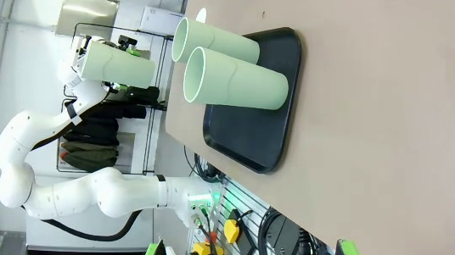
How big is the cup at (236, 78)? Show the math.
Real size ~ 17.3 cm
Endpoints: (185, 73), (288, 85)
Size in the image = sqrt((288 - 185)**2 + (85 - 73)**2) = 104 px
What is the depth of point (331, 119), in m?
0.423
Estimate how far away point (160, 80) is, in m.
4.196
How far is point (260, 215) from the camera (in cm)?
81.3
